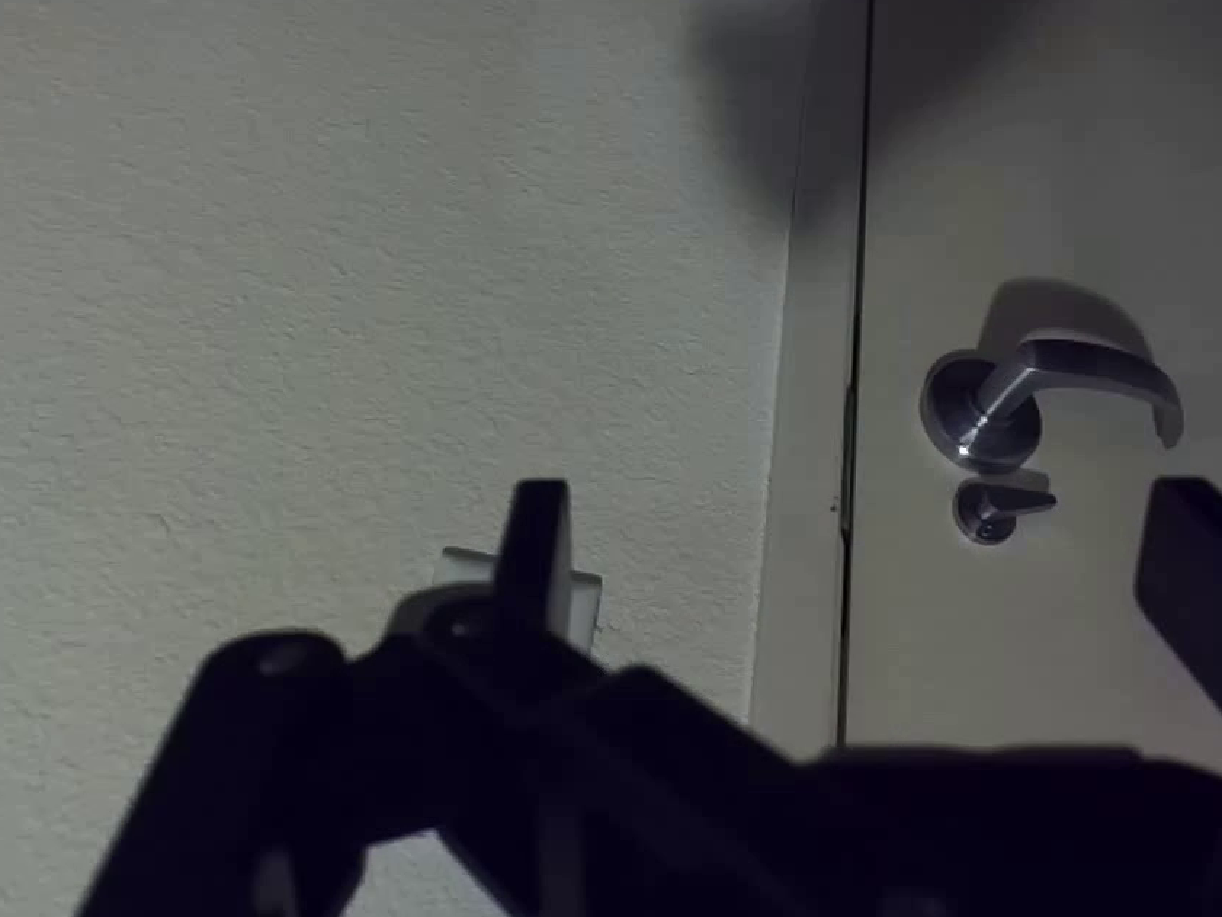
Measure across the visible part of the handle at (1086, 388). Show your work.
Real size ≈ 10.1 cm
Opposite edges: (990, 375), (1180, 402)
Size in pixels = √((1180 − 990)² + (402 − 375)²) = 192 px
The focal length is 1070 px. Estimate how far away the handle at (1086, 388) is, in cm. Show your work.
Depth = focal length × real size / size in pixels = 1070 × 10.1 / 192 = 56.3 cm
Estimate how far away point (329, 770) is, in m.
0.106
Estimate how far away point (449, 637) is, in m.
0.113
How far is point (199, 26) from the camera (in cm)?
60.9
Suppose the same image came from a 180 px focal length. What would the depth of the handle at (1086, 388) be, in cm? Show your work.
Depth = focal length × real size / size in pixels = 180 × 10.1 / 192 = 9.5 cm
